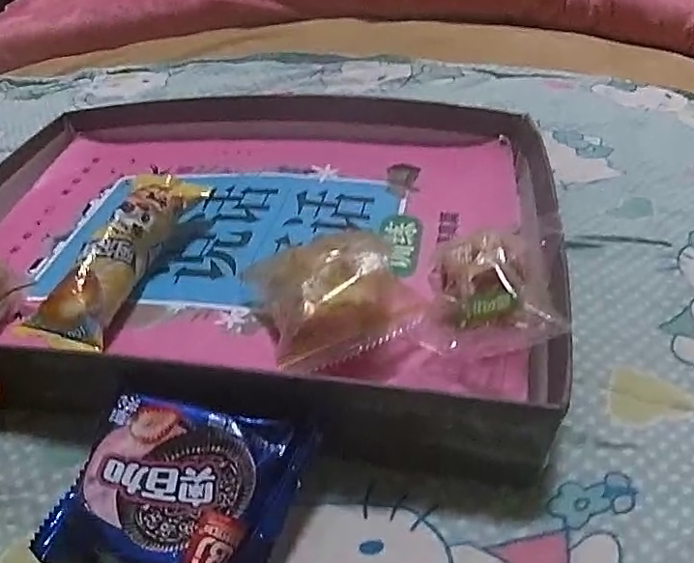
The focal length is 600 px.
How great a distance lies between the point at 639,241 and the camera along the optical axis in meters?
0.275

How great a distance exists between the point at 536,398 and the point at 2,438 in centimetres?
19.5

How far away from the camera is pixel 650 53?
588 millimetres

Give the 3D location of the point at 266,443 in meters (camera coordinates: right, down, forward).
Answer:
(-0.023, 0.046, 0.164)

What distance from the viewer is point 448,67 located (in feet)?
1.553

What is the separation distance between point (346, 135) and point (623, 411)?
9.15 inches

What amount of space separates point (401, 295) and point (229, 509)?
9.3 centimetres

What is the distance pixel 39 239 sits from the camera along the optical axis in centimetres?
29.9

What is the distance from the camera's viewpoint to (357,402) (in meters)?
0.168

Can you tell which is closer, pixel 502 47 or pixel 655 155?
pixel 655 155

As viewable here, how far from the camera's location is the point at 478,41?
0.549 m

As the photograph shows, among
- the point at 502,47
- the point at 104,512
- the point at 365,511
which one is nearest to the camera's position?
the point at 104,512

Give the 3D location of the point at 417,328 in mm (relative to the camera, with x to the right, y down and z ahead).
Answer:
(25, 16, 210)

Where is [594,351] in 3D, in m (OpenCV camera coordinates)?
(0.098, 0.022, 0.220)

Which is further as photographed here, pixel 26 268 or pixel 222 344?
pixel 26 268

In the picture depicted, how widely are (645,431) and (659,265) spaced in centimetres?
10.6

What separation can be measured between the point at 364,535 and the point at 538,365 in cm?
8.5

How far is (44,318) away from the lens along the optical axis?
210 millimetres

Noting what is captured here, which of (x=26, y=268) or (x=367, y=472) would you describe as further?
(x=26, y=268)

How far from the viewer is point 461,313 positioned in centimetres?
19.6

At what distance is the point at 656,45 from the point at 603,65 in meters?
0.191

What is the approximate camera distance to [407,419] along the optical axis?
0.554ft

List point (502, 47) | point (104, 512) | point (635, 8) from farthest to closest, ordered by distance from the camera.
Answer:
point (635, 8)
point (502, 47)
point (104, 512)
